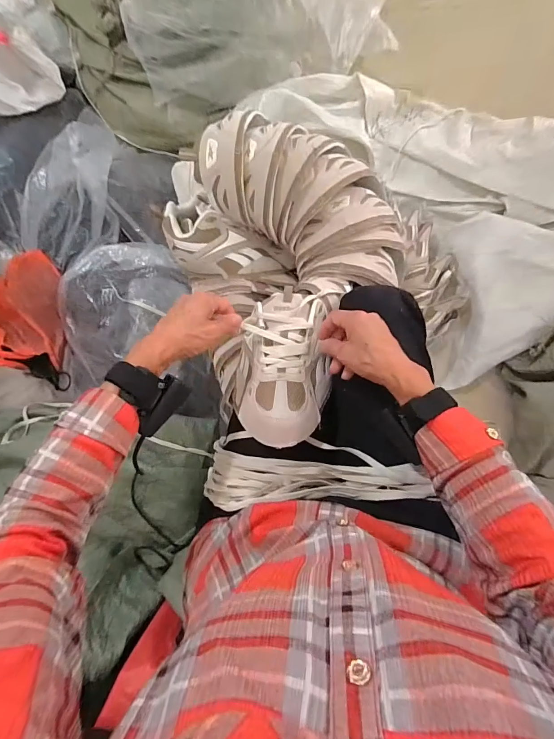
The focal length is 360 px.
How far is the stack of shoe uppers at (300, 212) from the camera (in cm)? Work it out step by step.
Endpoints: (227, 115), (394, 284)
Real size ≈ 34.9 cm
Size in the image = √((394 - 227)² + (284 - 115)²) = 238 px
Distance = focal length · real size / size in the image = 360 · 34.9 / 238 = 52.8 cm
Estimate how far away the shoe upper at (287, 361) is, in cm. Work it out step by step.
Endpoints: (293, 293), (279, 448)
Real size ≈ 20.8 cm
Size in the image = √((293 - 279)² + (448 - 293)²) = 156 px
Distance = focal length · real size / size in the image = 360 · 20.8 / 156 = 48.0 cm
